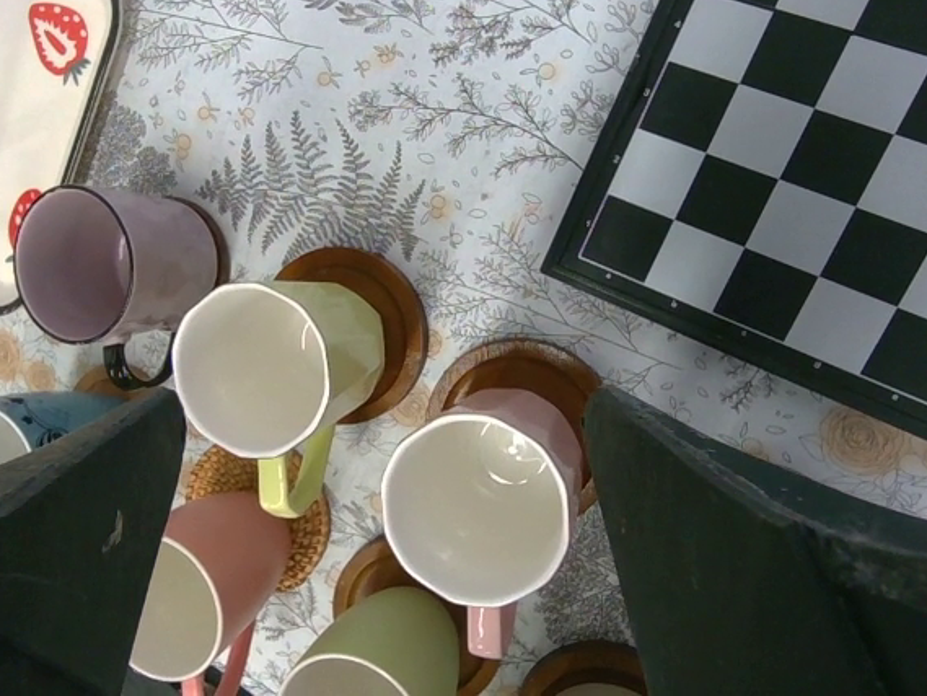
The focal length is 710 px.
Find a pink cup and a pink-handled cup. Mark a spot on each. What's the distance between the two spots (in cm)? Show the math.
Pink cup: at (139, 276), depth ≈ 38.0 cm
Pink-handled cup: at (484, 476), depth ≈ 38.1 cm
Difference in the image plane ≈ 21.6 cm
Depth difference = 38.1 - 38.0 = 0.1 cm
Distance = √(difference in the image plane² + depth difference²) = √(21.6² + 0.1²) = 21.6 cm
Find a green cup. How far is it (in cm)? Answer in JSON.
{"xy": [383, 654], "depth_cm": 34.3}
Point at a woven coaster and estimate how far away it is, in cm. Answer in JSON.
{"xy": [220, 475], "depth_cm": 47.5}
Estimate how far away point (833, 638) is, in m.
0.066
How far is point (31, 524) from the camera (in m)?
0.086
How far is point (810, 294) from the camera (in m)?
0.337
